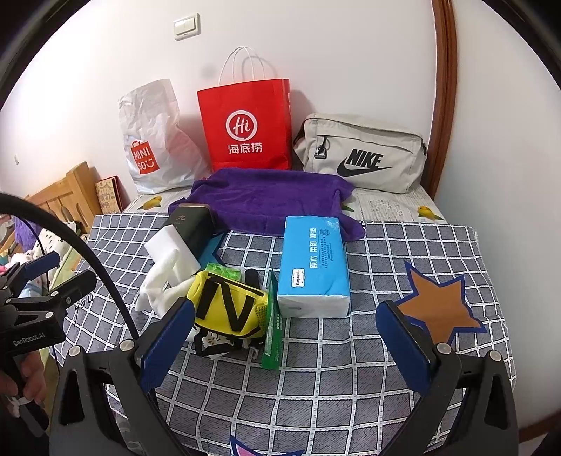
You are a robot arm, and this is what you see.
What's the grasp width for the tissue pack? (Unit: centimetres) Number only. 8.5
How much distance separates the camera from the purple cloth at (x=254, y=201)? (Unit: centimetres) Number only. 49.0
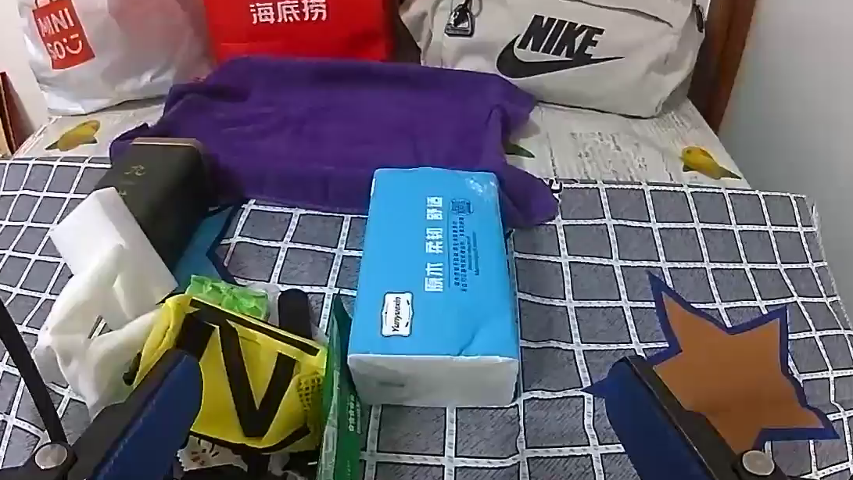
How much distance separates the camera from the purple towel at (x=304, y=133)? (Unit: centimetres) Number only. 47.4
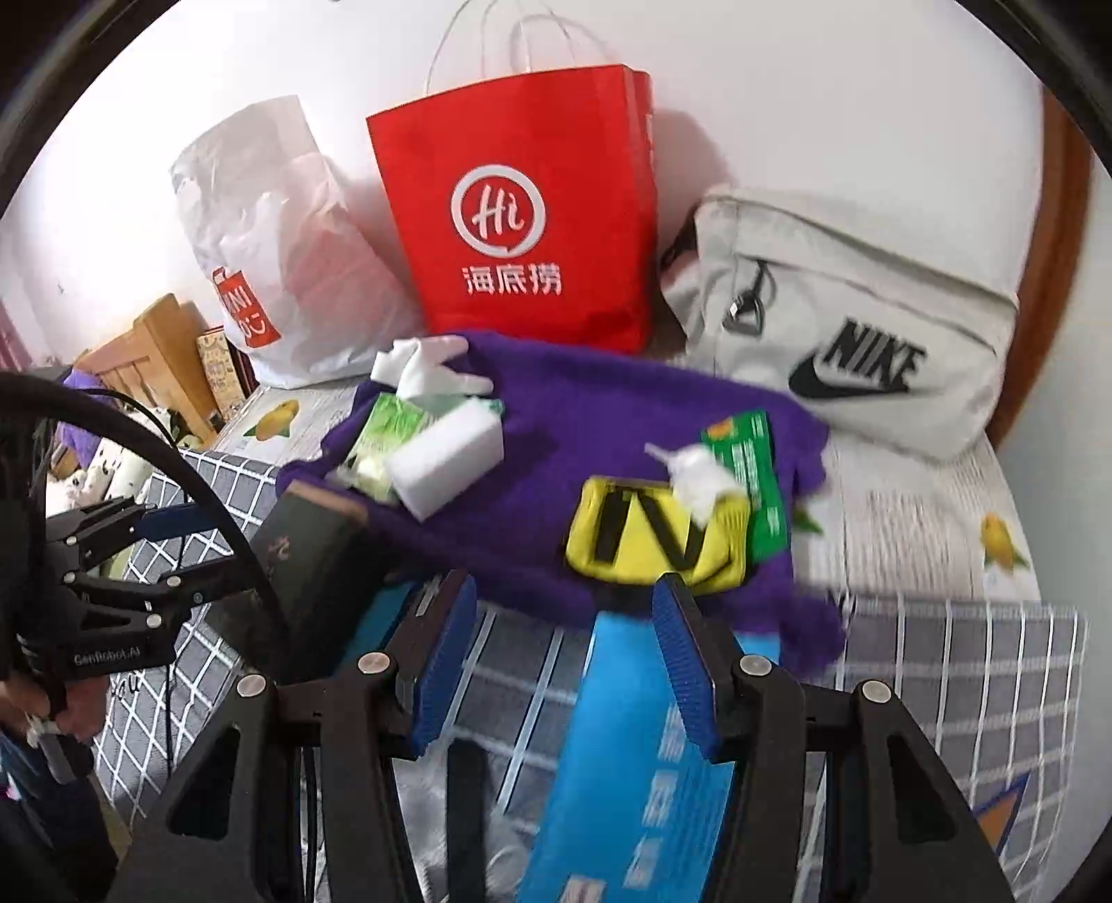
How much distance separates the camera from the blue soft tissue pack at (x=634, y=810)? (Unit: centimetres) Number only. 12.4
